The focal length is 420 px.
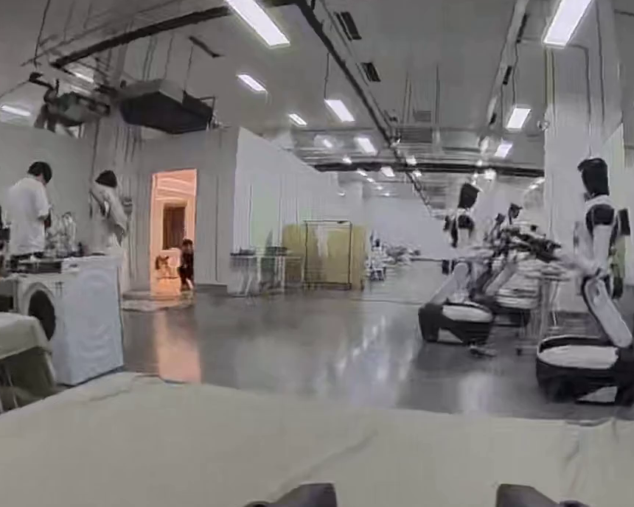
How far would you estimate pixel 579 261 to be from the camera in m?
2.05

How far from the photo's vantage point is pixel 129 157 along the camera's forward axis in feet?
26.48

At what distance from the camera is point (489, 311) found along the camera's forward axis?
371.0 centimetres

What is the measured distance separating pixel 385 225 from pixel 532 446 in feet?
24.39

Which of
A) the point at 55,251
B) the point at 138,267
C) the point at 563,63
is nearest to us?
the point at 55,251

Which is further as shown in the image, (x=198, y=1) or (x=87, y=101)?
(x=87, y=101)

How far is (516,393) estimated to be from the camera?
7.836 feet

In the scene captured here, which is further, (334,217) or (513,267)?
(334,217)

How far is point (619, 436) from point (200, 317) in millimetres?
5343

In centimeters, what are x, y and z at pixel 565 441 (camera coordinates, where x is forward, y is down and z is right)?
(78.9, 43.9, 57.4)

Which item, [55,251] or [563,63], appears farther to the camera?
[563,63]

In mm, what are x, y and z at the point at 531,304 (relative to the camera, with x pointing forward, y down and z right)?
(4473, 570, 2521)

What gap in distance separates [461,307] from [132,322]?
4.00m

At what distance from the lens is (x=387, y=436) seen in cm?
90.7

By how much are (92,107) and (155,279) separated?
11.815 feet

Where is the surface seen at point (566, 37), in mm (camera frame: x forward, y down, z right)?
(3780, -2582, 2605)

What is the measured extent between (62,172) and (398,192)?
670.7 cm

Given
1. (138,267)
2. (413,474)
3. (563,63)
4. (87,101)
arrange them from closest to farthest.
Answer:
1. (413,474)
2. (563,63)
3. (87,101)
4. (138,267)

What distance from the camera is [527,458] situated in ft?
2.42

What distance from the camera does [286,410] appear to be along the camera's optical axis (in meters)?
1.09

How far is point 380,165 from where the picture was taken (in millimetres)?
8231

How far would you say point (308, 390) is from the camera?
2.67m

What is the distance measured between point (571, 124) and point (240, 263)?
19.464 feet
